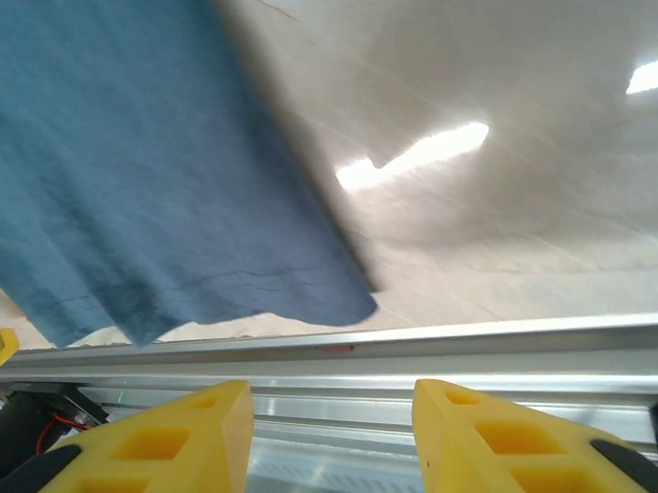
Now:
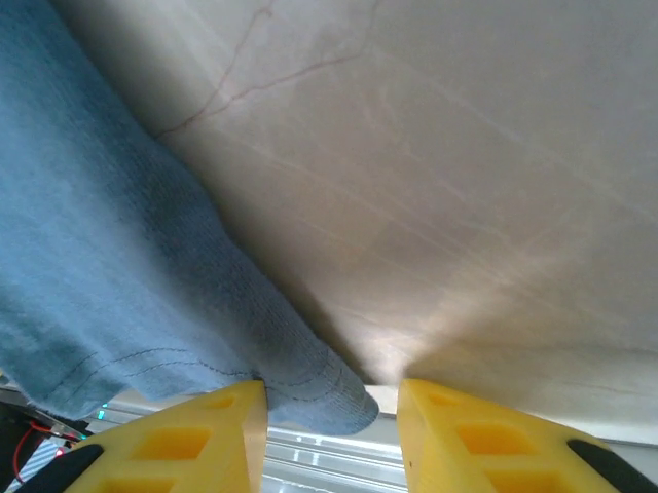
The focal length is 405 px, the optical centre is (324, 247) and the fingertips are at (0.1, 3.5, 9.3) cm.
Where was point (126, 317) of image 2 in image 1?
[195, 248]
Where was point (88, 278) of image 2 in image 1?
[176, 212]
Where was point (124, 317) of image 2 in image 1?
[193, 248]
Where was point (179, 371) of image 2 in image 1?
[229, 296]
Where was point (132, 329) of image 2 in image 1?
[197, 258]
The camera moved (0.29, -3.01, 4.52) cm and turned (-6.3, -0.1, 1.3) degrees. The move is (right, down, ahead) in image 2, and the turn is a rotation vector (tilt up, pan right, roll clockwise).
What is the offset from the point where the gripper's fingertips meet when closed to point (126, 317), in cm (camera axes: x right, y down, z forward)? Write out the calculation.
Same point in image 1: (195, 248)
Lens distortion: small
Without the rotation = (195, 248) rotated by (6.3, 0.1, -1.3) degrees = (195, 206)
Disparity in y = 206 − 317 = -111 px
Pixels from centre = 206 − 247 = -41 px
Depth = (focal length × move down − pixels from centre × move ahead) ÷ disparity = (405 × (-3.01) − (-41) × 4.52) ÷ (-111) = (-1219.05 − (-185.32)) ÷ (-111) = -1033.73 ÷ (-111) = 9.3 cm
Right of the camera = (x − centre x) × depth ÷ focal length = (126 − 324) × 9.3 ÷ 405 = -4.5 cm
Down from the camera = (y − centre y) × depth ÷ focal length = (317 − 247) × 9.3 ÷ 405 = 1.6 cm
From the fingertips = (right, down, depth) − fingertips = (-4.5, 1.6, 9.3) − (0.1, 3.5, 9.3) = (-4.6, -1.9, 0.0) cm
Is that point where the fingertips would close? maybe
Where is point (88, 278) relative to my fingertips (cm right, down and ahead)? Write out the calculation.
Same point in image 1: (176, 212)
Lens distortion: small
Without the rotation = (176, 212) rotated by (6.3, 0.1, -1.3) degrees = (173, 170)
Disparity in y = 170 − 278 = -108 px
Pixels from centre = 170 − 247 = -77 px
Depth = (focal length × move down − pixels from centre × move ahead) ÷ disparity = (405 × (-3.01) − (-77) × 4.52) ÷ (-108) = (-1219.05 − (-348.04)) ÷ (-108) = -871.01 ÷ (-108) = 8.1 cm
Right of the camera = (x − centre x) × depth ÷ focal length = (88 − 324) × 8.1 ÷ 405 = -4.7 cm
Down from the camera = (y − centre y) × depth ÷ focal length = (278 − 247) × 8.1 ÷ 405 = 0.6 cm
From the fingertips = (right, down, depth) − fingertips = (-4.7, 0.6, 8.1) − (0.1, 3.5, 9.3) = (-4.8, -2.9, -1.2) cm
Is that point where the fingertips would close? no
